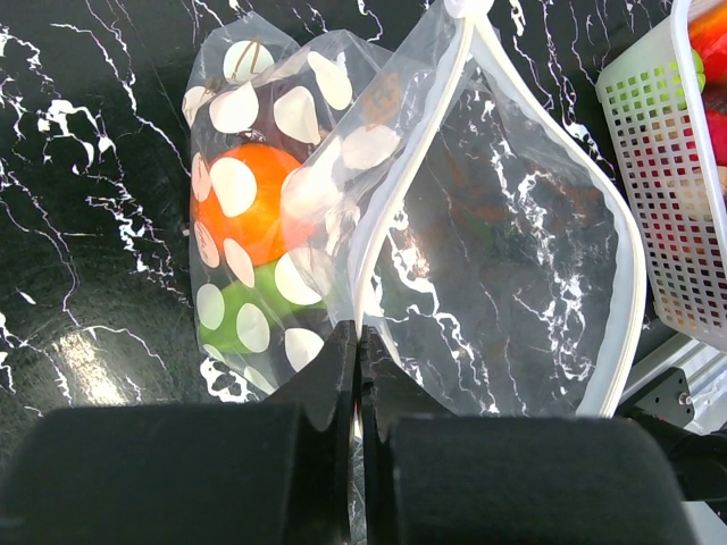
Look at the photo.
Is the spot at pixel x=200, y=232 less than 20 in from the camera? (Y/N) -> Y
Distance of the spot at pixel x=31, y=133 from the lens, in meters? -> approx. 0.27 m
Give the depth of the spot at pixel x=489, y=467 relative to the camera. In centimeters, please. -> approx. 3 cm
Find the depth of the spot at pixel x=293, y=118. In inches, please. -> approx. 9 in
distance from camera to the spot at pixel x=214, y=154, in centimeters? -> approx. 24 cm
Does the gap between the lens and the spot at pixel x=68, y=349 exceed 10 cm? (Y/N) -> Y
